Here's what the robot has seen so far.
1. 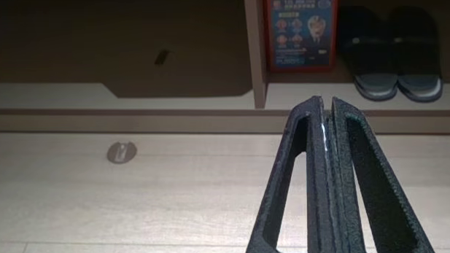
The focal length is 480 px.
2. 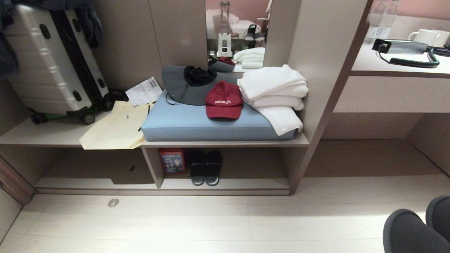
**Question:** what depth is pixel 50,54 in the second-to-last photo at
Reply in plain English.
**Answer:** The depth of pixel 50,54 in the second-to-last photo is 109.0 cm.

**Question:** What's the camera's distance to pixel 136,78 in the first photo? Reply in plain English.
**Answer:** The estimated depth of pixel 136,78 in the first photo from the camera is 100.7 cm.

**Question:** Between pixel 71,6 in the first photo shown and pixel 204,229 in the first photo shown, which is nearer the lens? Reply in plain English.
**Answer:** Out of pixel 204,229 in the first photo shown and pixel 71,6 in the first photo shown, closest to the camera is pixel 204,229 in the first photo shown.

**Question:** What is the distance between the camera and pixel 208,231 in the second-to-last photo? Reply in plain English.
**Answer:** Pixel 208,231 in the second-to-last photo has a depth from the camera of 83.0 cm.

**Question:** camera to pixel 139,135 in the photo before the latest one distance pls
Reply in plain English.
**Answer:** Pixel 139,135 in the photo before the latest one lies at roughly 99.5 cm from the camera.

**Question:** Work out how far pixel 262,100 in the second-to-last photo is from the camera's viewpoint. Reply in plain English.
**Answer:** The depth at pixel 262,100 in the second-to-last photo is 90.1 cm.

